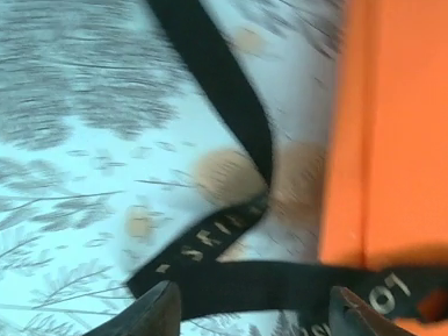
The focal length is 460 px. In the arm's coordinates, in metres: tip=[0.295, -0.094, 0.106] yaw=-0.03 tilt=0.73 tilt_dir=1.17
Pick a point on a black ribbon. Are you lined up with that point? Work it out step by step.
Black ribbon: pixel (216, 287)
Where the gripper would land if lowered straight down: (199, 237)
Error right in the image ~ 0.004 m
Error up in the image ~ -0.020 m
Image right, in the arm's axes = (cos(yaw), sin(yaw)) = (cos(-0.03), sin(-0.03)) = (1.000, -0.030)
Image up, in the arm's axes = (-sin(yaw), cos(yaw)) = (0.030, 1.000)
Move = error right * image right + error up * image up = 0.004 * (1.000, -0.030) + (-0.020) * (0.030, 1.000) = (0.003, -0.020) m
Target = tip + move = (0.295, -0.094) + (0.003, -0.020) = (0.298, -0.114) m
Length of the move = sqrt(0.003**2 + (-0.020)**2) = 0.02022 m
Lined up (within 0.02 m)? 0.02022 >= 0.02, so no
